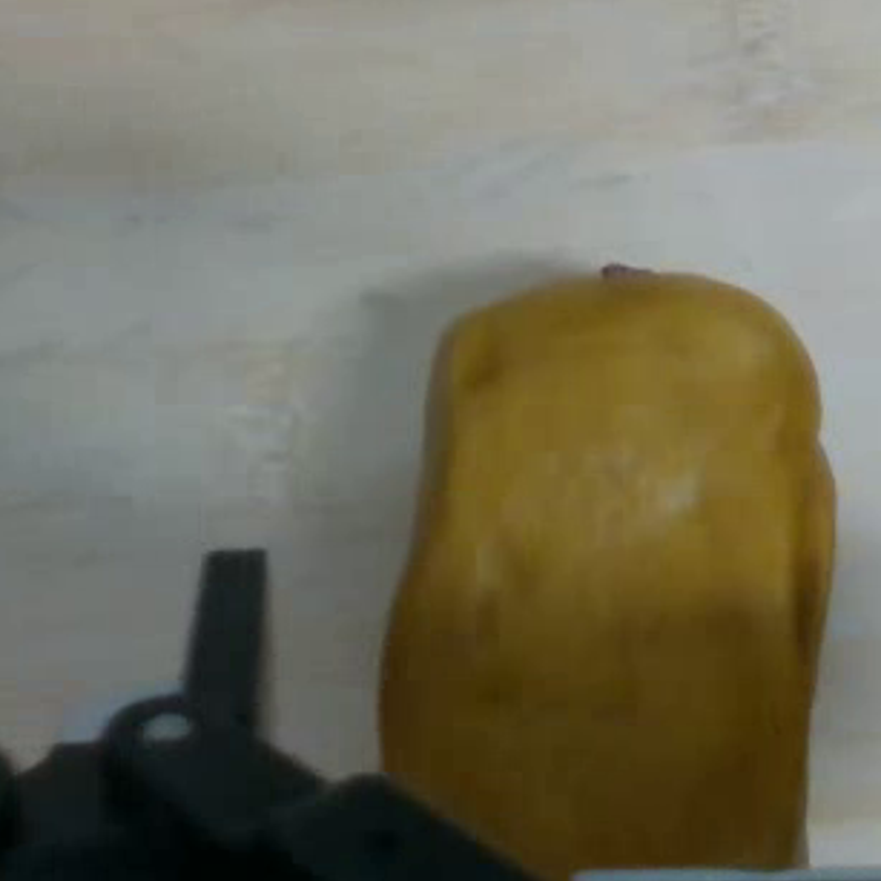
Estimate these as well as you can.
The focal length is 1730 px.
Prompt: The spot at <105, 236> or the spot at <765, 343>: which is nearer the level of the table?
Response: spot at <105, 236>

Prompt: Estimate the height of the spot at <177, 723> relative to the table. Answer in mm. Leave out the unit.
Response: 107

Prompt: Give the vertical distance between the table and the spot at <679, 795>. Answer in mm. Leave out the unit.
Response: 49

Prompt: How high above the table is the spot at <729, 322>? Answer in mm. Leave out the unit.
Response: 44

